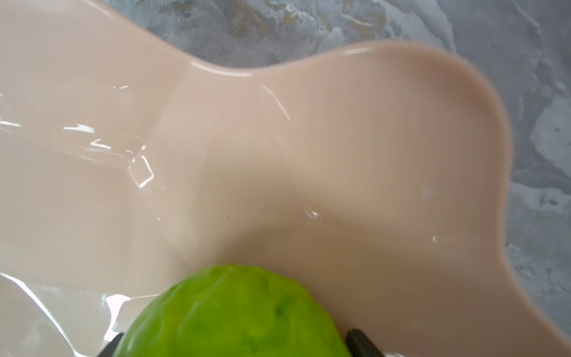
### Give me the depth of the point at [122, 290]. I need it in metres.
0.10 m

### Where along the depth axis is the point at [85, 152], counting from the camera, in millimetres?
74 mm

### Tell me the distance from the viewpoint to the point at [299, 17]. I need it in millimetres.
130 mm

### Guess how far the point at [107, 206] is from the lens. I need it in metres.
0.09 m

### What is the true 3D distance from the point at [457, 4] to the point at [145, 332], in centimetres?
16 cm

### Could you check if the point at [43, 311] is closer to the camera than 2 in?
No

